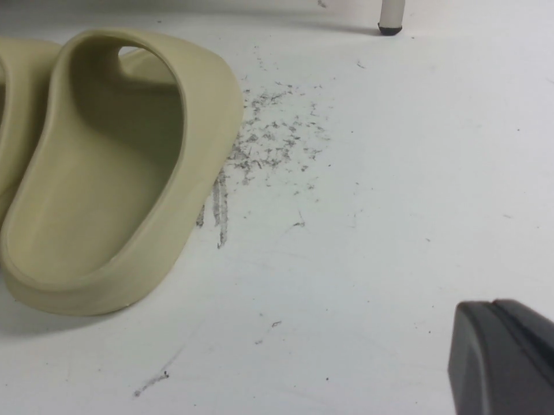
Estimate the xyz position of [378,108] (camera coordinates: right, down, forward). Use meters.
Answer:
(0.077, -0.075, 0.400)

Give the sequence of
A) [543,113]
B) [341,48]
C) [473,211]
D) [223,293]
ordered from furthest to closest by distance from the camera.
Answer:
[341,48] > [543,113] > [473,211] > [223,293]

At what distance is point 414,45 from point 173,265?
0.31m

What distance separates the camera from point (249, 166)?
35.3 cm

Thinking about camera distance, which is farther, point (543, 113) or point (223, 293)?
point (543, 113)

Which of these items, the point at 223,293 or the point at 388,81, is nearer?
the point at 223,293

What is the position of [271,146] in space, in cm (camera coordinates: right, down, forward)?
(-0.4, -4.3, 36.9)

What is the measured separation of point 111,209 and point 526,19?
428mm

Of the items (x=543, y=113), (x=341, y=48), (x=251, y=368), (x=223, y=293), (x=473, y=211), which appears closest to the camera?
(x=251, y=368)

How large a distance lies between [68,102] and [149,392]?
18.5 cm

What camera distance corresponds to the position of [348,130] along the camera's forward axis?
381 millimetres

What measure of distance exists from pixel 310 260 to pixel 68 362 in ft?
0.44

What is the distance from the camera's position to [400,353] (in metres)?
0.25

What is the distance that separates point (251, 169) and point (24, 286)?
6.21 inches

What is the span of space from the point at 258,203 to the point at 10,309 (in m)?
0.15

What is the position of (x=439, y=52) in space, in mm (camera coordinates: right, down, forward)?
(142, -135, 461)

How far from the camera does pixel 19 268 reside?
0.827ft

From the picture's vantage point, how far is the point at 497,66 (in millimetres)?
442

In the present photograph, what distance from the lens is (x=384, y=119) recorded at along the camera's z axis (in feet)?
1.28

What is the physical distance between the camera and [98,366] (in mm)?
247

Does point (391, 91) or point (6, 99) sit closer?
point (6, 99)

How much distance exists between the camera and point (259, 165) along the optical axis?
1.160 feet

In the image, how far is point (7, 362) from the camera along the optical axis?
25.0cm
